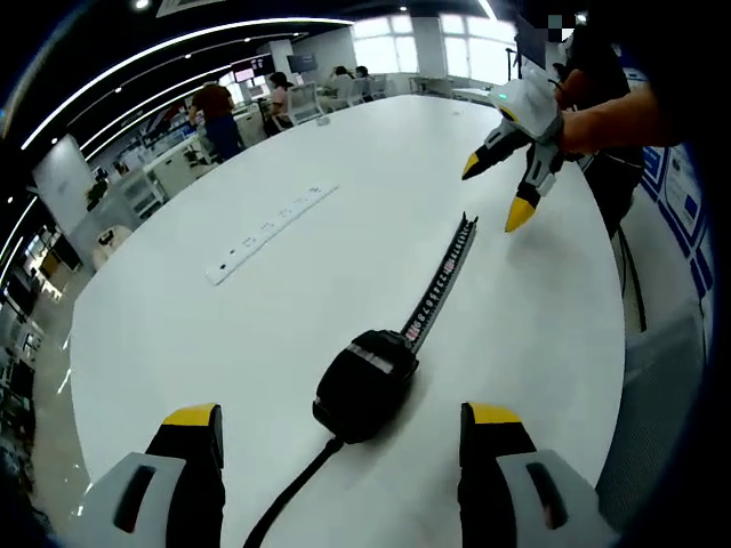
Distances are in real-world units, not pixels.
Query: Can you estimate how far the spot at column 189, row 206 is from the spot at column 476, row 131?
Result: Approximately 73.0cm.
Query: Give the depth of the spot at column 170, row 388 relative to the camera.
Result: Approximately 20.8cm.
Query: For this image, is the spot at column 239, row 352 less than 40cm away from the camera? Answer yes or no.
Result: Yes.
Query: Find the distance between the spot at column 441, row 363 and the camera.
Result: Approximately 18.7cm.
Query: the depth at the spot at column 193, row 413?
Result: Approximately 7.7cm.
